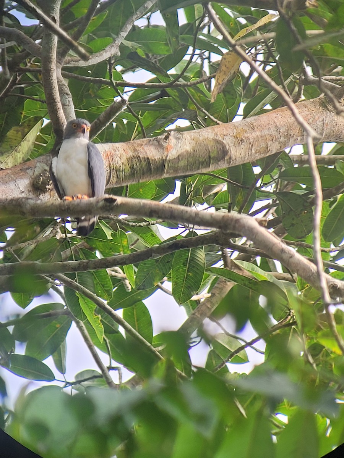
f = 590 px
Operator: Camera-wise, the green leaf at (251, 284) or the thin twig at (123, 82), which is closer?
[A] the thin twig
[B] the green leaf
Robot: B
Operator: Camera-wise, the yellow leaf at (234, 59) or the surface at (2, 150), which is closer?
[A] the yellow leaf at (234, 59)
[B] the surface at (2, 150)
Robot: A
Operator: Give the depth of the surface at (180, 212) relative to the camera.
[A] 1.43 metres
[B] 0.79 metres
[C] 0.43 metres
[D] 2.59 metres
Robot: A
